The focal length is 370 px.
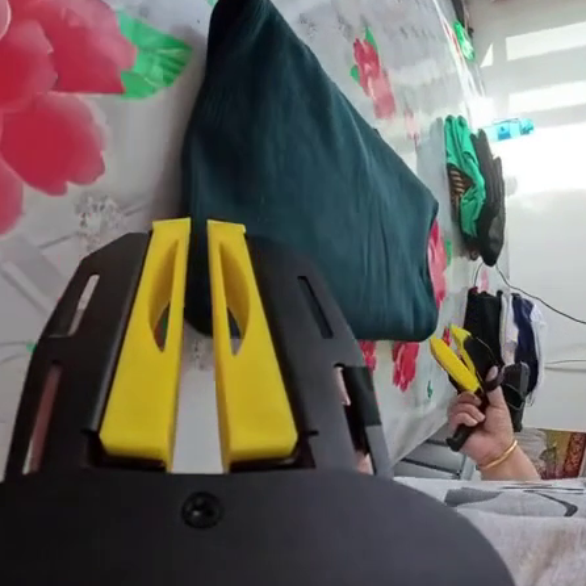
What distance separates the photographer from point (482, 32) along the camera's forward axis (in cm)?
151.0

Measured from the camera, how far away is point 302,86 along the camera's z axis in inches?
10.50

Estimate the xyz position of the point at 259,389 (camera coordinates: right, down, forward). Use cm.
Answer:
(-0.6, 2.0, 7.5)

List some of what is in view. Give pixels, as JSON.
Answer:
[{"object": "soft dark green sweater", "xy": [310, 187]}]

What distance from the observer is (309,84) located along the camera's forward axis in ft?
0.891

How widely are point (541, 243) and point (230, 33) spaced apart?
1.642 meters

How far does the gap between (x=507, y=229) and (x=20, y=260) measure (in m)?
1.775

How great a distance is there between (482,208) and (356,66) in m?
0.526

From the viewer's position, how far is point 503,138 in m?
1.333

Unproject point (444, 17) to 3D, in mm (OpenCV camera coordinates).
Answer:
(683, -1051, 1177)

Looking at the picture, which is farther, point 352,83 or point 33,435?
point 352,83

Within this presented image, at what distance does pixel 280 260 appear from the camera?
0.341 feet

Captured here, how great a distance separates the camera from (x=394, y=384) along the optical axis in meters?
0.558

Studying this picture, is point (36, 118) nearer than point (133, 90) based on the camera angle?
Yes

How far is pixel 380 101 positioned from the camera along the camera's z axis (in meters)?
0.511

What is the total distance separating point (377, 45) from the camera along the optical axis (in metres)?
0.525

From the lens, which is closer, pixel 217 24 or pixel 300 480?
pixel 300 480

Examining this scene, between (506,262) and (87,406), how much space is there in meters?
1.720
